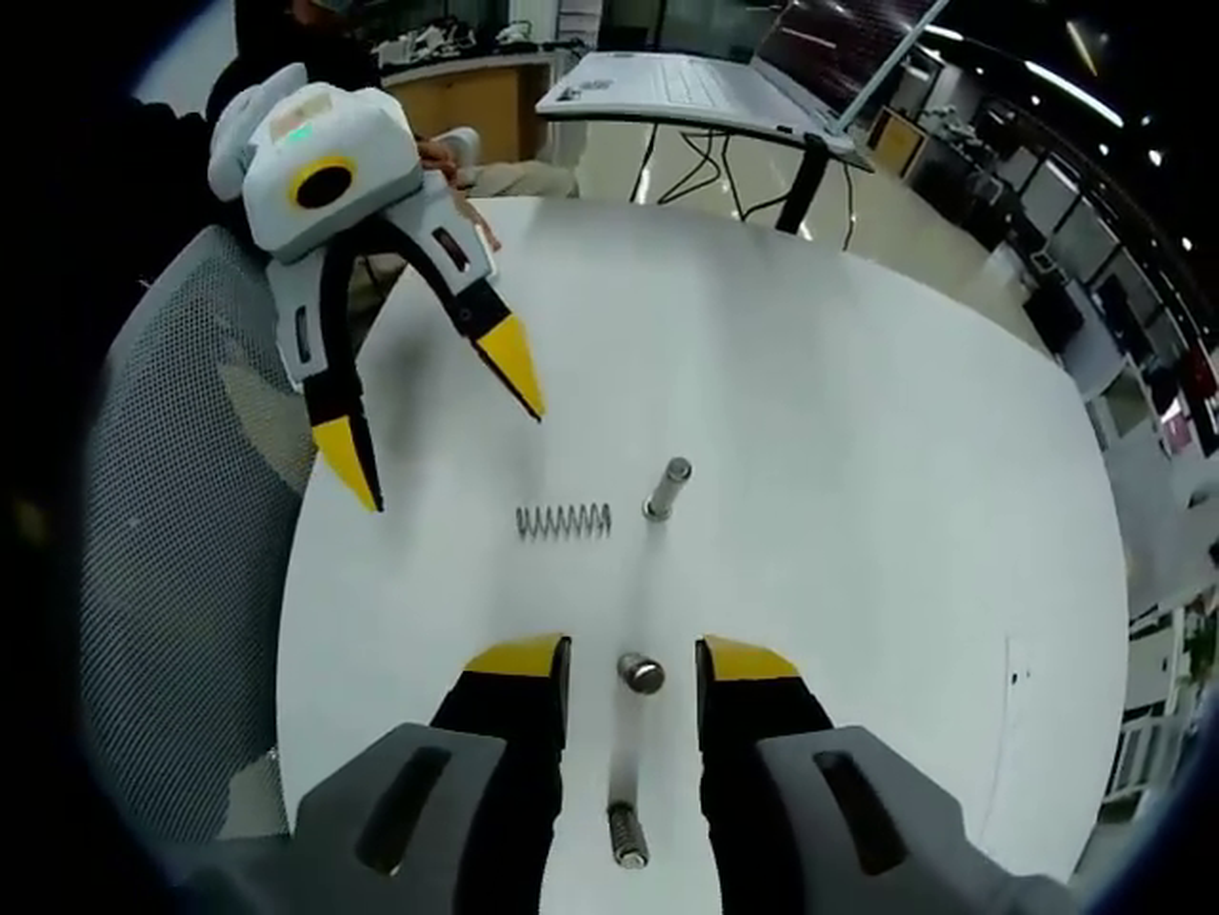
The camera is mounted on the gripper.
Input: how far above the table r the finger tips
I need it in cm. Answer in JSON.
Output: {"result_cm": 8.2}
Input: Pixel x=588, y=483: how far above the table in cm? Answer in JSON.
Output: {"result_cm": 0.0}
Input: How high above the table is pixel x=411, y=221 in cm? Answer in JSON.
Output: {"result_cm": 13.1}
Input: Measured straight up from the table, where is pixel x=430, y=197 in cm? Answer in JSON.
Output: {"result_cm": 13.7}
